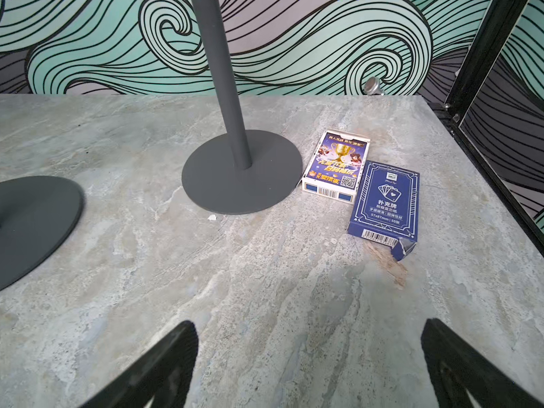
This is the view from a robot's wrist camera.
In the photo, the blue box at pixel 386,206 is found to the right of the gripper.
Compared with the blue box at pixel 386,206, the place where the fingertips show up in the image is lower.
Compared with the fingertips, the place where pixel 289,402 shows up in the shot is lower.
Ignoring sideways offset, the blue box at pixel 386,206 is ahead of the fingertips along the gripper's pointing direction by 14 cm.
